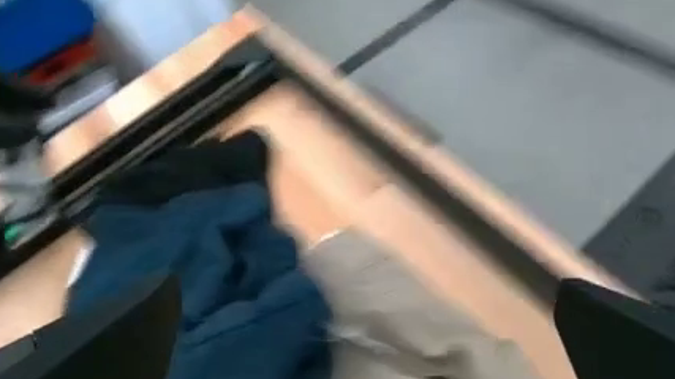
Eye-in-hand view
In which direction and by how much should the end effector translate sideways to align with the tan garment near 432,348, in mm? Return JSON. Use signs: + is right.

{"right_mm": 57}

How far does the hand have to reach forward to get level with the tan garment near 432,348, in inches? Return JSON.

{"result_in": 6.8}

